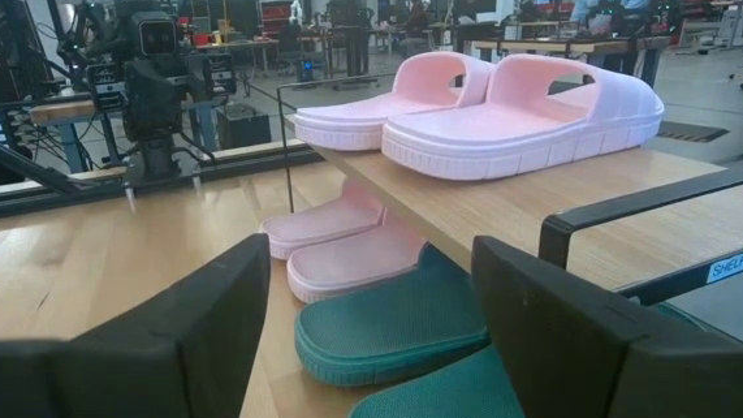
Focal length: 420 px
end effector tip to the blue tag at [729, 267] distance - 6.6in
